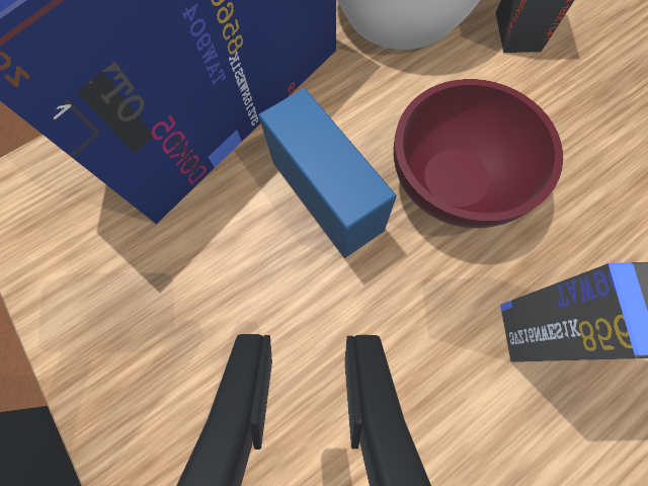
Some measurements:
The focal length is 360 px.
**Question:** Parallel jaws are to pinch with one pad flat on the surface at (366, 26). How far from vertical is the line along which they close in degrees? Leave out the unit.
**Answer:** 69

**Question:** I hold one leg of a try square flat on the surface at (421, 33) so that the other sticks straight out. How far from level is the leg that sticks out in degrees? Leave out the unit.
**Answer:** 19

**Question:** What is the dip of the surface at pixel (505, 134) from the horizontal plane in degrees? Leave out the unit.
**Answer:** 57

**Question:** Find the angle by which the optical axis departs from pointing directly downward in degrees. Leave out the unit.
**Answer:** 19

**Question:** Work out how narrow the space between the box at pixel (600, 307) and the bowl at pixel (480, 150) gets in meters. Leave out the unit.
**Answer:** 0.04

